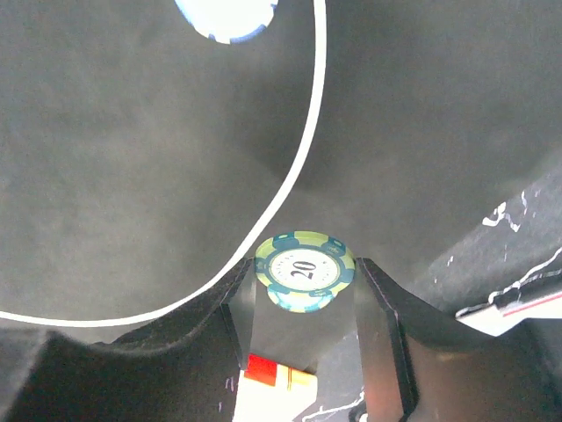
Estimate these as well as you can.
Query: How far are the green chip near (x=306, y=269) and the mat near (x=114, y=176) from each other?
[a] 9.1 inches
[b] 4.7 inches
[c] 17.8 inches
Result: b
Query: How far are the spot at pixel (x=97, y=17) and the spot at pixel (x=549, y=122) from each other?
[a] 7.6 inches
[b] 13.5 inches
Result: a
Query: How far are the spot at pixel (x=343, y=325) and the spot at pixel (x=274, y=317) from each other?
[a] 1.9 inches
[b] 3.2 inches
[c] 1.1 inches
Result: a
